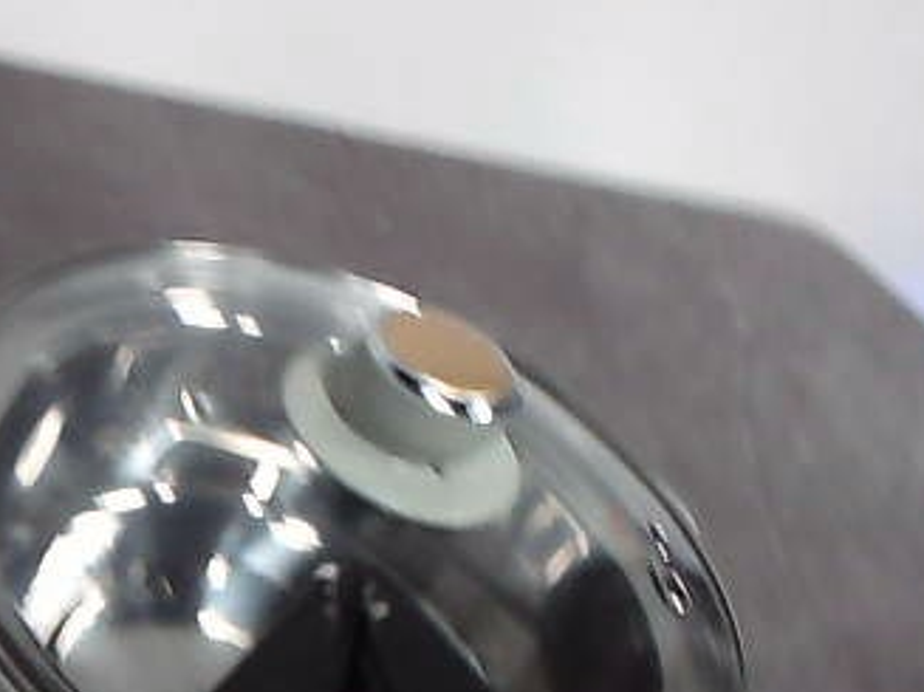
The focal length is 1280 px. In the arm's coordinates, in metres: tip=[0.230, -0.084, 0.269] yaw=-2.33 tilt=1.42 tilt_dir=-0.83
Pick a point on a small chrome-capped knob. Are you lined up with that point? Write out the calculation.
Small chrome-capped knob: at (402, 413)
Spot straight below the gripper: below the picture
Offset right in the picture ~ 0.043 m
Offset up in the picture ~ 0.164 m
Picture right, in the arm's axes = (cos(yaw), sin(yaw)) = (cos(-2.33), sin(-2.33)) = (-0.688, -0.725)
Picture up, in the arm's axes = (-sin(yaw), cos(yaw)) = (0.725, -0.688)
Move = offset right * picture right + offset up * picture up = 0.043 * (-0.688, -0.725) + 0.164 * (0.725, -0.688) = (0.089, -0.144) m
Target = tip + move = (0.230, -0.084) + (0.089, -0.144) = (0.319, -0.228) m
Distance to move = sqrt(0.089**2 + (-0.144)**2) = 0.169 m
Lined up (within 0.02 m)? 0.169 >= 0.02, so no
